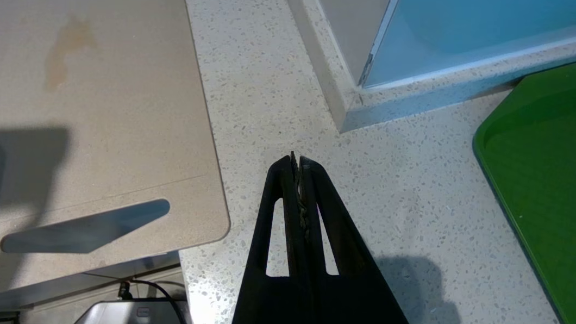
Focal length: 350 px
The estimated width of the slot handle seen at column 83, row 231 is 0.033 meters.
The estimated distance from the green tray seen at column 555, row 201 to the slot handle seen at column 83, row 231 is 0.427 meters.
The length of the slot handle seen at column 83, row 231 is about 0.141 meters.
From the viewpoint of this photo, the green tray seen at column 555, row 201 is 0.304 meters away.
